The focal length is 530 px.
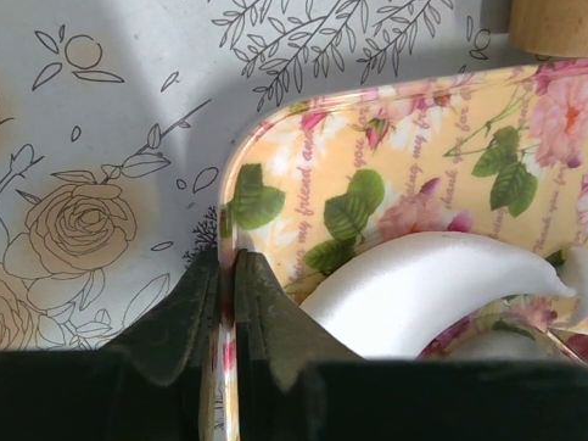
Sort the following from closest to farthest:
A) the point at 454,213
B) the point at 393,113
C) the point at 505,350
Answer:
the point at 393,113
the point at 454,213
the point at 505,350

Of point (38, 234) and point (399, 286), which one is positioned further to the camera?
point (399, 286)

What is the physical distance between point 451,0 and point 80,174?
0.107 metres

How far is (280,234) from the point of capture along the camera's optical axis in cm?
15.1

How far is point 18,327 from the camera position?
5.24 inches

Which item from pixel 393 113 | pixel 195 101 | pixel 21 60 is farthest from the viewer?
pixel 393 113

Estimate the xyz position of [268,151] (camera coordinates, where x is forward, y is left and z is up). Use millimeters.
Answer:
(137, 7, 18)

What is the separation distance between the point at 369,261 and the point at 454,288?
35 mm

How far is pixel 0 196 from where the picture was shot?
0.377 ft

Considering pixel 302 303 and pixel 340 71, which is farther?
pixel 302 303

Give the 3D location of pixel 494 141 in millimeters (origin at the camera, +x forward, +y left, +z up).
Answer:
(170, -62, 25)

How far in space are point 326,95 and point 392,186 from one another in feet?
0.134

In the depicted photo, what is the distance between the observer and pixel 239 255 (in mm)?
136

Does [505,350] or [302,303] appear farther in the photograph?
[505,350]

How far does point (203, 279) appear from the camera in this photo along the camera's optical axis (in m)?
0.113

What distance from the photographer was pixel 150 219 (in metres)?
0.135

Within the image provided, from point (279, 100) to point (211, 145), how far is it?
2.1 centimetres

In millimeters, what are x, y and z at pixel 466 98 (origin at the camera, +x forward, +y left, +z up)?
(157, -50, 36)

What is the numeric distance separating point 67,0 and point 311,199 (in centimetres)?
8.0

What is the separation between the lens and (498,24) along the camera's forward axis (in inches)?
6.06

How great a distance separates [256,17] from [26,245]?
0.079 m

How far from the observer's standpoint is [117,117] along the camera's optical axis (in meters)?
0.118

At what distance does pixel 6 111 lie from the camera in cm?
10.7
